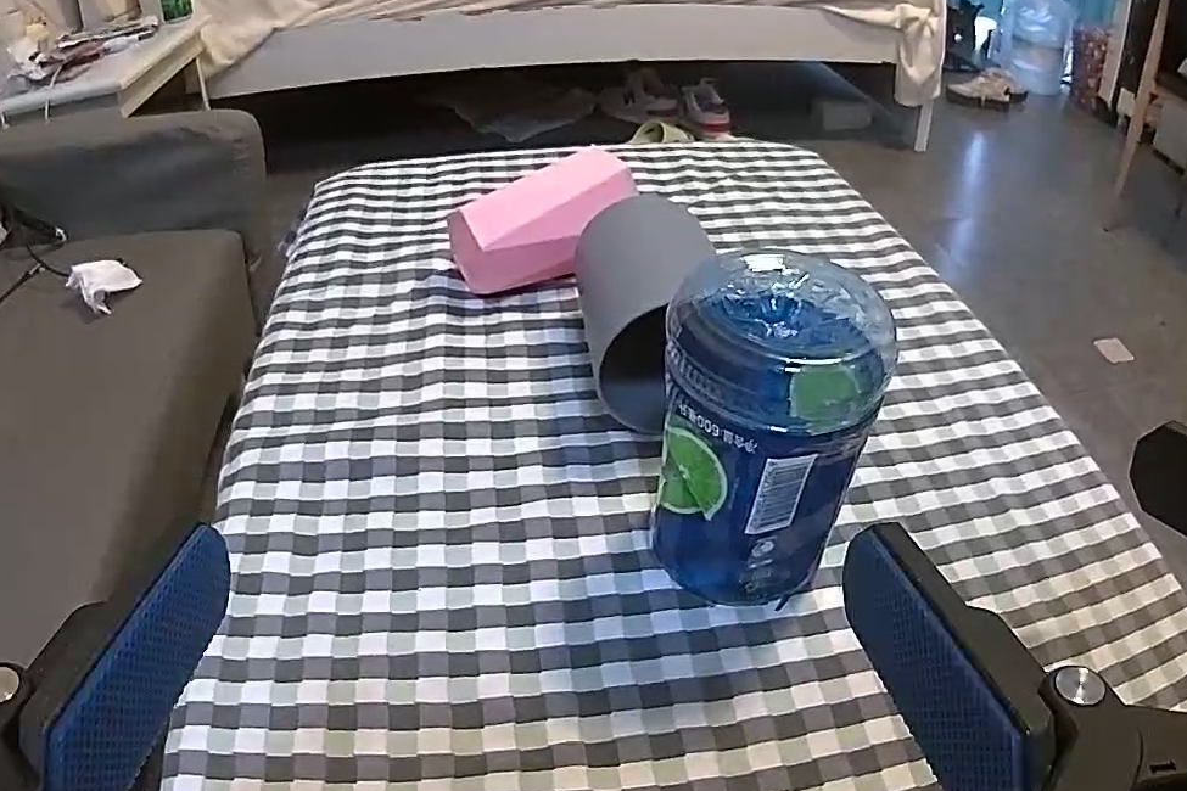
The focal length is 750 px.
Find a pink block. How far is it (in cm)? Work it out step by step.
Position in the image: (518, 235)
Endpoints: (523, 176), (568, 272)
Size in pixels = sqrt((568 - 523)**2 + (272 - 176)**2) = 106 px
Real size ~ 5.8 cm
Depth = focal length * real size / size in pixels = 750 * 5.8 / 106 = 41.0 cm
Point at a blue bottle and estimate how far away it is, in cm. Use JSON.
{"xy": [782, 351], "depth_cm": 20.0}
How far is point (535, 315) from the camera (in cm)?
39.6
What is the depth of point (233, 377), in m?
0.884
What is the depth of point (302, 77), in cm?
162.3
